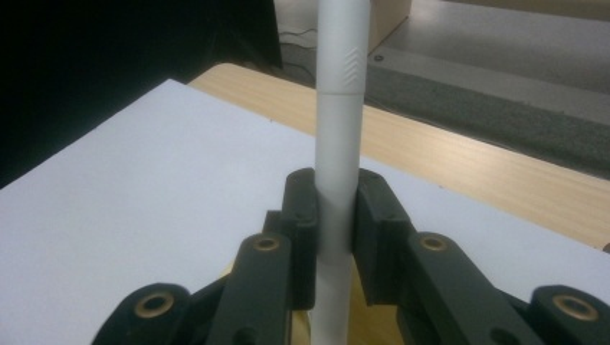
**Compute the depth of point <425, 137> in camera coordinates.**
35.4 centimetres

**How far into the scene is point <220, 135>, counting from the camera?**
36.2 centimetres

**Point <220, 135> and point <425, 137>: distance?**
23.4 centimetres

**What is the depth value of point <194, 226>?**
28.4 centimetres

